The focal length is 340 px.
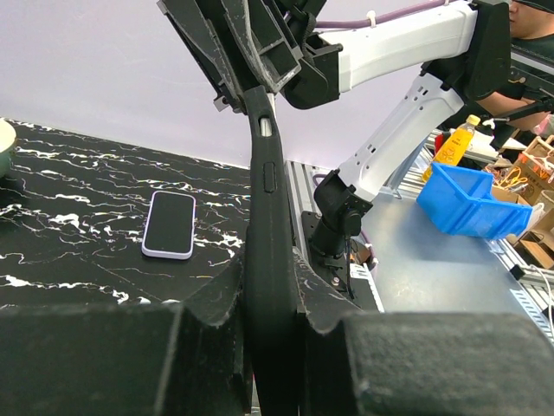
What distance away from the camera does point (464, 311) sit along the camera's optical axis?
2.018 feet

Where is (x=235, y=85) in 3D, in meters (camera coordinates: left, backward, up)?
(0.025, -0.196, 0.073)

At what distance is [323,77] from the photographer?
34.5 centimetres

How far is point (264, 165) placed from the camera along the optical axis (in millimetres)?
120

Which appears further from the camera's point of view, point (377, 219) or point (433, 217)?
point (433, 217)

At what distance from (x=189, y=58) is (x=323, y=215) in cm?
42.8

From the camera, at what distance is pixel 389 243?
71.6 centimetres

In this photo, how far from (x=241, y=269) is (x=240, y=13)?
0.17 meters

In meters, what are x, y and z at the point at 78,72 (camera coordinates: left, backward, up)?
(0.413, -0.689, 0.286)

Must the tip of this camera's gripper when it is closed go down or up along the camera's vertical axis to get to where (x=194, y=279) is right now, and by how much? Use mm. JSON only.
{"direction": "down", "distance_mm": 82}

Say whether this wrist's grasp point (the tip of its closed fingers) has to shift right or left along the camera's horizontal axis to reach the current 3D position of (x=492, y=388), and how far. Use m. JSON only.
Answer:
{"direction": "right", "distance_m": 0.021}

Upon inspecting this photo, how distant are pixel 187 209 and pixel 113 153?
0.23 meters

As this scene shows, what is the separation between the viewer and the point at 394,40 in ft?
1.22

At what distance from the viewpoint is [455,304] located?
0.62m

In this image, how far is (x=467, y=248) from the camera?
0.79 metres

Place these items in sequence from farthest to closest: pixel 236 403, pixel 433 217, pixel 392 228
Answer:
pixel 433 217
pixel 392 228
pixel 236 403

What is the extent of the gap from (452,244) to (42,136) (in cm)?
91.2

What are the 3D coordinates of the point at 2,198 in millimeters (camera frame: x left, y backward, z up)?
(425, -513, 19)

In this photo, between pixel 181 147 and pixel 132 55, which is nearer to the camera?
pixel 132 55

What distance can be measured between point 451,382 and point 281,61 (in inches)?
9.67

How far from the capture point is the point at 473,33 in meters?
0.40

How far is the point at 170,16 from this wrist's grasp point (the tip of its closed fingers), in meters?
0.18

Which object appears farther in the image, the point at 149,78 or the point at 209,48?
the point at 149,78

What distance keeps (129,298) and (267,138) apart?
392 mm

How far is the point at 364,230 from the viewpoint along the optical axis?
730 mm

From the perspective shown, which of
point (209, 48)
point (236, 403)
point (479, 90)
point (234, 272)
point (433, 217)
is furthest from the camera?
point (433, 217)

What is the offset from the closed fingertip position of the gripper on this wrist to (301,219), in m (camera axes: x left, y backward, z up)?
(-0.049, -0.528, 0.002)
